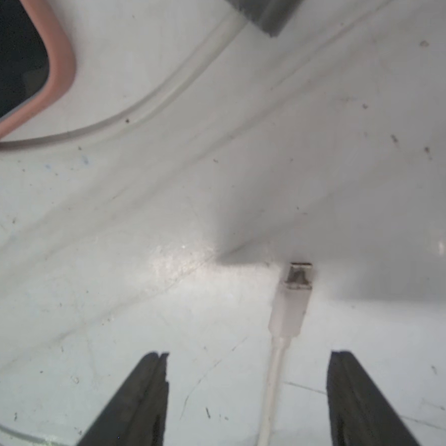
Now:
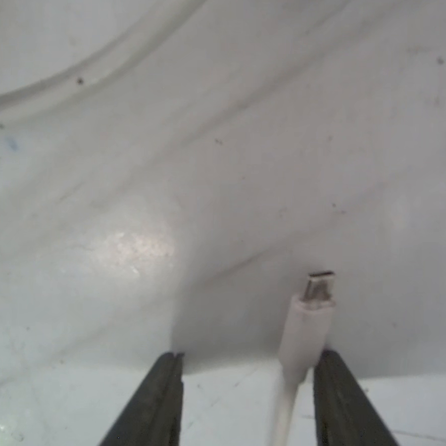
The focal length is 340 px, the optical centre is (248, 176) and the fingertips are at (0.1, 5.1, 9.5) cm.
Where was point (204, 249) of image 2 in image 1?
[208, 237]
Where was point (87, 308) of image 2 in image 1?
[127, 278]
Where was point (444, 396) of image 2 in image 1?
[403, 373]
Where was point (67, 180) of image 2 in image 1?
[118, 185]
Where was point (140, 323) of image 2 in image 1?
[163, 293]
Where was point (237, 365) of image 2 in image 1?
[233, 332]
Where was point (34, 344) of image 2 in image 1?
[91, 304]
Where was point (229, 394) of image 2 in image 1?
[228, 357]
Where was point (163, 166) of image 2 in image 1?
[179, 177]
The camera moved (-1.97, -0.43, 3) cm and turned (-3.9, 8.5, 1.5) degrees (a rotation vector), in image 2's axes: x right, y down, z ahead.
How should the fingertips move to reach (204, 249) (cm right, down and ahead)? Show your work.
Same point in image 1: (208, 237)
Lens distortion: small
Corrected for the turn = (208, 237) rotated by (3.9, -8.5, -1.5) degrees = (158, 216)
Disparity in x = 158 - 204 = -46 px
Pixels from centre = 158 - 248 = -90 px
Depth = (focal length * move right - pixels from centre * move ahead) / disparity = (340 * (-1.97) - (-90) * 3) / (-46) = (-669.8 - (-270)) / (-46) = -399.8 / (-46) = 8.7 cm
Right of the camera: about -1.1 cm
Down from the camera: about 1.7 cm
Offset = (right, down, depth) - fingertips = (-1.1, 1.7, 8.7) - (0.1, 5.1, 9.5) = (-1.2, -3.4, -0.8) cm
Between the fingers? no
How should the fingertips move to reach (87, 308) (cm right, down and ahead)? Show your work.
Same point in image 1: (127, 278)
Lens distortion: small
Corrected for the turn = (127, 278) rotated by (3.9, -8.5, -1.5) degrees = (72, 263)
Disparity in y = 263 - 308 = -45 px
Pixels from centre = 263 - 176 = 87 px
Depth = (focal length * move down - pixels from centre * move ahead) / disparity = (340 * (-0.43) - 87 * 3) / (-45) = (-146.2 - 261) / (-45) = -407.2 / (-45) = 9.0 cm
Right of the camera: about -4.3 cm
Down from the camera: about 3.3 cm
Offset = (right, down, depth) - fingertips = (-4.3, 3.3, 9.0) - (0.1, 5.1, 9.5) = (-4.4, -1.8, -0.5) cm
Between the fingers? maybe
